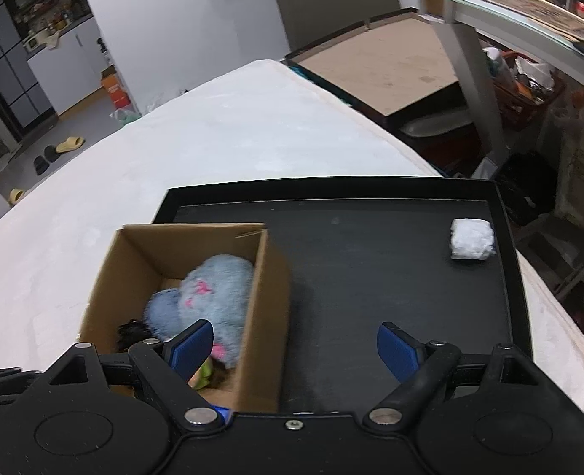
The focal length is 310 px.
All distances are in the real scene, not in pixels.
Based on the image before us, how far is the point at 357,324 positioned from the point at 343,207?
14.1 cm

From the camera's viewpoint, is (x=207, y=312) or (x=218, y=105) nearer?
(x=207, y=312)

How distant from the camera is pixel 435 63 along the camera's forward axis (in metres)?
0.54

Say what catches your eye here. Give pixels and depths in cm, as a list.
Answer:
- black tray (370, 266): 31.5 cm

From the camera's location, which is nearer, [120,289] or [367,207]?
[120,289]

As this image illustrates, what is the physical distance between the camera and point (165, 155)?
52.6cm

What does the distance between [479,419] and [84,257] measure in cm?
51.6

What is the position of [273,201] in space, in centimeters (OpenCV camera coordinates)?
(-2.3, -4.5, 38.9)

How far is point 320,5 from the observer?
0.66 meters

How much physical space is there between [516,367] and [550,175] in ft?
2.56

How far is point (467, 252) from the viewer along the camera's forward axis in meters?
0.28

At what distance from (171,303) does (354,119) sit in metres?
0.37

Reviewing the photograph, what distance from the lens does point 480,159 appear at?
0.67m

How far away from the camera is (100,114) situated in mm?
1869

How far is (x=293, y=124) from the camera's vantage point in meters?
0.49

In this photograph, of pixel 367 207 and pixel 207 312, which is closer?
pixel 207 312

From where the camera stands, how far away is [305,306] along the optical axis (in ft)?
1.00

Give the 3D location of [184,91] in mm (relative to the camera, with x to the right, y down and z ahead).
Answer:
(-572, -780, 1479)
